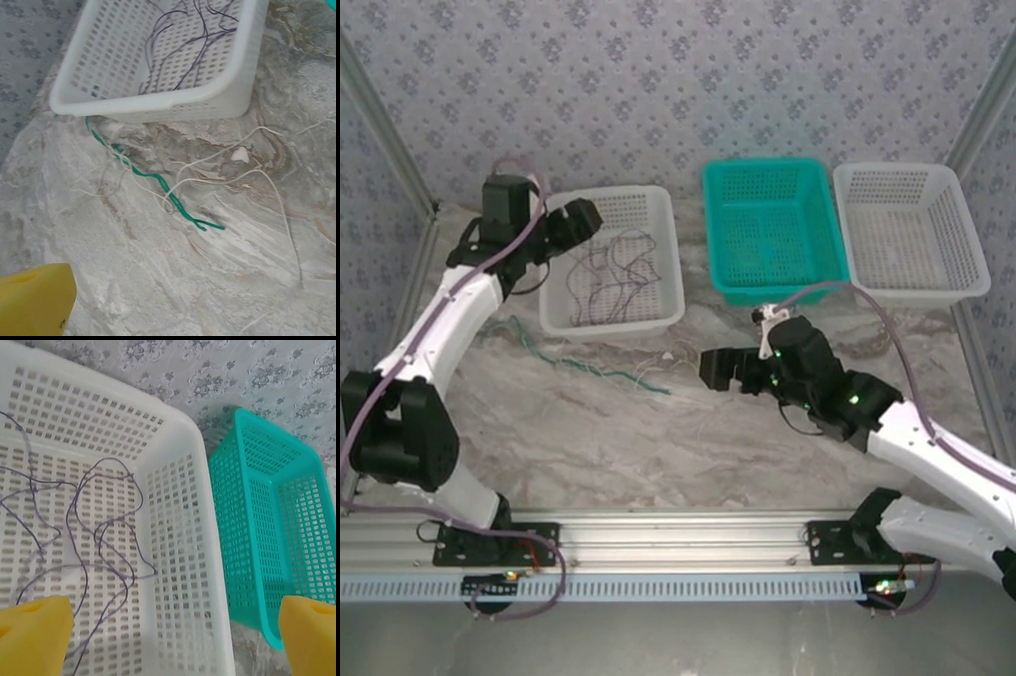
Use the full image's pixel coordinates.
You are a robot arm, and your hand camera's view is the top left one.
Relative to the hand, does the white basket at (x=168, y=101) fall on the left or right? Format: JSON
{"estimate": "left"}
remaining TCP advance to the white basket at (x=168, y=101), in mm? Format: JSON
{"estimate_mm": 179}
